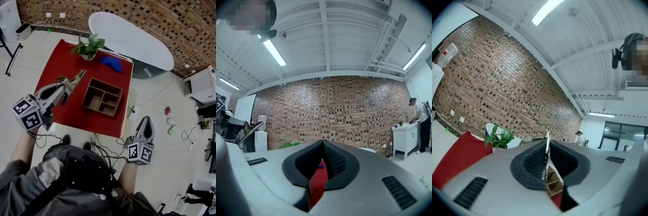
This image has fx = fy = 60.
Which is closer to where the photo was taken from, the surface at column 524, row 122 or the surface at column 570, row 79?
the surface at column 524, row 122

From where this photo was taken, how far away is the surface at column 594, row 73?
roughly 1.61m

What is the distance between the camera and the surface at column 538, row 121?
roughly 2.05m

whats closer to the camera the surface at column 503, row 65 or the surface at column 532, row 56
the surface at column 503, row 65

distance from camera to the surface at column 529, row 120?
roughly 1.86m

